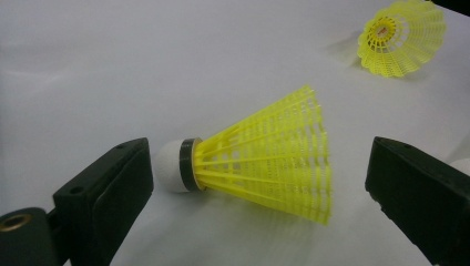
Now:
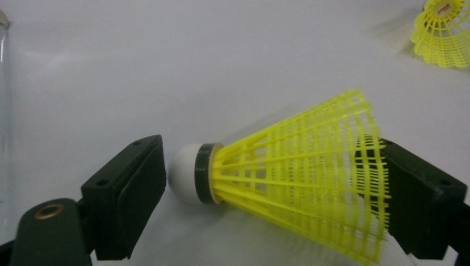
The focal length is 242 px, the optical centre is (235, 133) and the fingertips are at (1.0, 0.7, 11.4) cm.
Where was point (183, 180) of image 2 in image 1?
[169, 171]
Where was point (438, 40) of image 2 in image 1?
[380, 55]
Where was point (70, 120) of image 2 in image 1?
[61, 128]
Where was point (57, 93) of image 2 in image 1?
[48, 106]
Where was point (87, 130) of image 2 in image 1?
[78, 135]
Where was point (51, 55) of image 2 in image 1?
[43, 74]
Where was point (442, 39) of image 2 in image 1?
[383, 55]
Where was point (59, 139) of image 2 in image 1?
[51, 145]
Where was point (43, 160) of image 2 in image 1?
[35, 164]
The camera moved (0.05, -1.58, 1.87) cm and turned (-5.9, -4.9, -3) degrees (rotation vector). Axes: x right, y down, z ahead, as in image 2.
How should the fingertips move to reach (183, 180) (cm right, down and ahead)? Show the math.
In image 1: (169, 171)
Lens distortion: small
With the camera's turn undone = (169, 171) rotated by (5.9, 4.9, 3) degrees = (190, 142)
Parallax in y = 142 - 180 = -38 px
Pixels from centre = 142 - 133 = 9 px
Depth = (focal length * move down - pixels from centre * move ahead) / parallax = (242 * (-1.58) - 9 * 1.87) / (-38) = (-382.36 - 16.83) / (-38) = -399.19 / (-38) = 10.5 cm
Right of the camera = (x - centre x) * depth / focal length = (183 - 235) * 10.5 / 242 = -2.3 cm
Down from the camera = (y - centre y) * depth / focal length = (180 - 133) * 10.5 / 242 = 2.0 cm
Offset = (right, down, depth) - fingertips = (-2.3, 2.0, 10.5) - (1.0, 0.7, 11.4) = (-3.3, 1.3, -0.9) cm
Between the fingers? maybe
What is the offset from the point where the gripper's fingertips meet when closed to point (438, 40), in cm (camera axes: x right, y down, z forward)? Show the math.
In image 1: (380, 55)
Lens distortion: small
With the camera's turn undone = (380, 55) rotated by (5.9, 4.9, 3) degrees = (421, 30)
Parallax in x = 421 - 438 = -17 px
Pixels from centre = 421 - 235 = 186 px
Depth = (focal length * move right - pixels from centre * move ahead) / parallax = (242 * 0.05 - 186 * 1.87) / (-17) = (12.1 - 347.82) / (-17) = -335.72 / (-17) = 19.7 cm
Right of the camera ≈ 16.7 cm
Down from the camera ≈ -7.7 cm
Offset = (right, down, depth) - fingertips = (16.7, -7.7, 19.7) - (1.0, 0.7, 11.4) = (15.7, -8.4, 8.3) cm
Between the fingers? no
